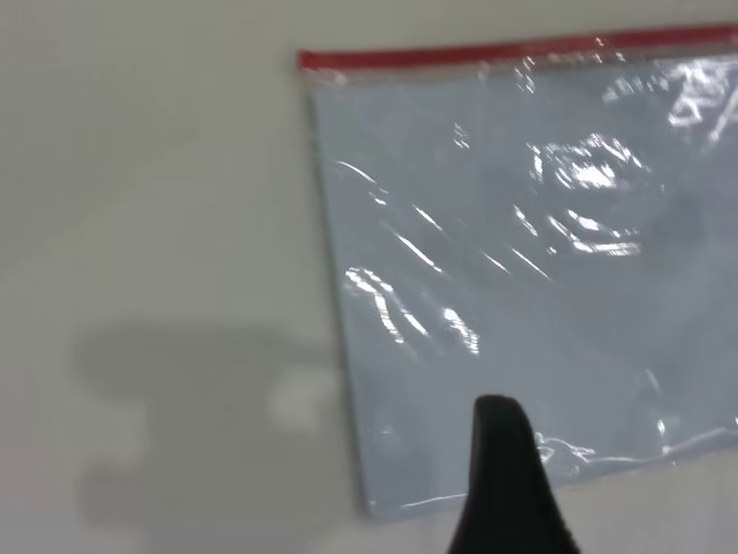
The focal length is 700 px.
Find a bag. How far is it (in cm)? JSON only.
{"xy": [520, 289], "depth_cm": 37.4}
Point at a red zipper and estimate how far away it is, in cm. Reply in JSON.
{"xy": [495, 52], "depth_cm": 39.2}
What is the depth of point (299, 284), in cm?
35.0
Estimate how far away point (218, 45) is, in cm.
36.1
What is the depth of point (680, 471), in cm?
37.8
